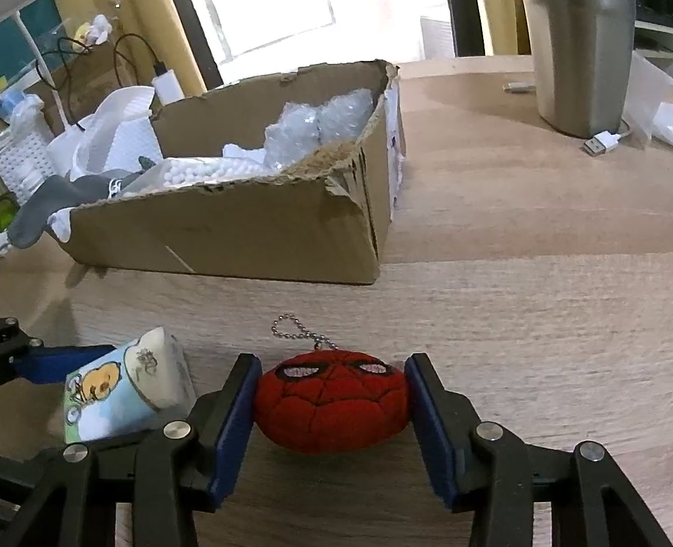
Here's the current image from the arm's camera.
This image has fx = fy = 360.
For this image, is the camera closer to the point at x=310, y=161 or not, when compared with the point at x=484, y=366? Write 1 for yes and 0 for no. 0
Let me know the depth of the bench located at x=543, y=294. ~0.139 metres
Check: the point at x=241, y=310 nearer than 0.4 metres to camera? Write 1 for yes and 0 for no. 1
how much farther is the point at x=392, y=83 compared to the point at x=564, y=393 ~0.050 metres
